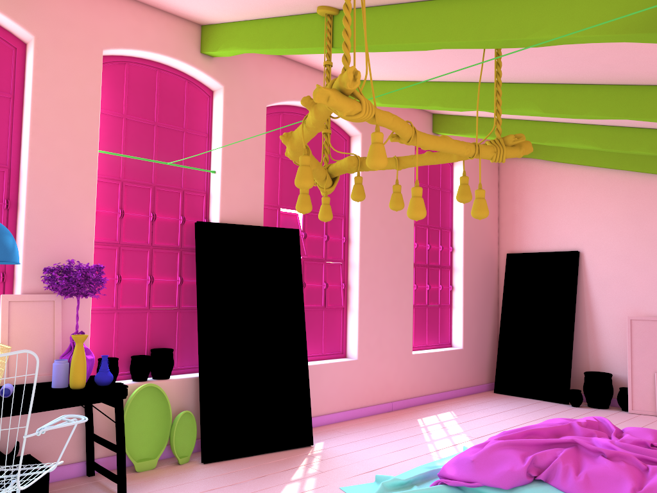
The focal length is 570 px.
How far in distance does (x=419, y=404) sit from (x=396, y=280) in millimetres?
1752

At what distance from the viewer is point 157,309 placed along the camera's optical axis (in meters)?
5.41

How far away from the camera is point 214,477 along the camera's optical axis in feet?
15.3

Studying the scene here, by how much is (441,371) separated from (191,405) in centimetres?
405

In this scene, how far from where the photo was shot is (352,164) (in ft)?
12.8

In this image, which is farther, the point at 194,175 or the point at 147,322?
the point at 194,175

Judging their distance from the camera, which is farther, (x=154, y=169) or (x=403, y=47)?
(x=154, y=169)

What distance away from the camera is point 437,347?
8496 millimetres

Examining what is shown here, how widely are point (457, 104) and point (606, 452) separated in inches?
136

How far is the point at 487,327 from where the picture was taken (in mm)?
9094

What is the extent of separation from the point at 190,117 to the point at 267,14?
1.49 m

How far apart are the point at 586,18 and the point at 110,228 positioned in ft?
13.4

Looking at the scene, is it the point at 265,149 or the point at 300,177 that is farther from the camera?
the point at 265,149

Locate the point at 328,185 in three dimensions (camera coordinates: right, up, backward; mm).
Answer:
(-2, 483, -4089)

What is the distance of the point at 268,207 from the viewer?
6.37 metres

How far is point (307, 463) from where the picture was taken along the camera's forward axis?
5.13 metres

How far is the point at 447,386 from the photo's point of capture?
829 centimetres

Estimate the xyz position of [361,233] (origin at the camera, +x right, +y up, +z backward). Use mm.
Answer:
(413, 238, -7109)

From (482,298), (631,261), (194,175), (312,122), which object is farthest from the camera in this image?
(482,298)

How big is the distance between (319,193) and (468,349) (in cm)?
361

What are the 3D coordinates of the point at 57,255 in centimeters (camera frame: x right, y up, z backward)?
(-219, -2, -460)

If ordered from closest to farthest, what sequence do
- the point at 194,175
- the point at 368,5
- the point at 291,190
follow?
1. the point at 368,5
2. the point at 194,175
3. the point at 291,190

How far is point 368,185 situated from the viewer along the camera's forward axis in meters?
7.23
